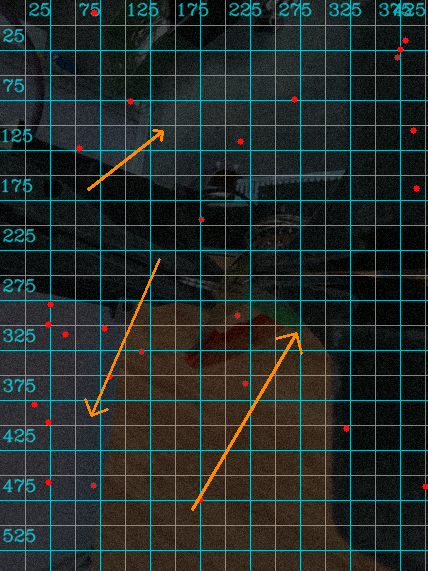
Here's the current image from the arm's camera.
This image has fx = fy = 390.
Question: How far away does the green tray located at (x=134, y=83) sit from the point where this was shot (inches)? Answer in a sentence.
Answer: The camera sees the green tray located at (x=134, y=83) at a depth of 31.6 inches.

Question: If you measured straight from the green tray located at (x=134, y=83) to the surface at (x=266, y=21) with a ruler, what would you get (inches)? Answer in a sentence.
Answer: The distance from the green tray located at (x=134, y=83) to the surface at (x=266, y=21) is 12.6 inches.

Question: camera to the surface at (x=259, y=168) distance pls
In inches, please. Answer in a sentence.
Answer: The distance from the camera to the surface at (x=259, y=168) comes out to 24.1 inches.

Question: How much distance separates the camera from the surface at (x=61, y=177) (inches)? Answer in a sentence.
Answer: The surface at (x=61, y=177) has a depth from the camera of 6.6 inches.

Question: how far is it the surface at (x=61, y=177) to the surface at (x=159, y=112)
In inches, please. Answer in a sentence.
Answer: The surface at (x=159, y=112) lies at a distance from the surface at (x=61, y=177) of about 28.3 inches.

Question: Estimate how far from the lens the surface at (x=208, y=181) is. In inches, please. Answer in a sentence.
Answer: In this image, the depth of the surface at (x=208, y=181) is roughly 27.1 inches.

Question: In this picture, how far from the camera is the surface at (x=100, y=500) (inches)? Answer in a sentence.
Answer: The camera sees the surface at (x=100, y=500) at a depth of 36.3 inches.

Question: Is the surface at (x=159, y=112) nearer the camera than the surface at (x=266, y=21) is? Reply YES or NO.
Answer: NO

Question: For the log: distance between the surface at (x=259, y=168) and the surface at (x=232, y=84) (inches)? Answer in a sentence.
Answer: The surface at (x=259, y=168) and the surface at (x=232, y=84) sit about 7.2 inches from each other.

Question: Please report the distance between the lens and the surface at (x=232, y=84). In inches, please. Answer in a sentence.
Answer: The image puts the surface at (x=232, y=84) at a depth of 26.2 inches.

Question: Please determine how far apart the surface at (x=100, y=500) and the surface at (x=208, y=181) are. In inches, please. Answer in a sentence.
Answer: The distance separating the surface at (x=100, y=500) and the surface at (x=208, y=181) is roughly 30.4 inches.

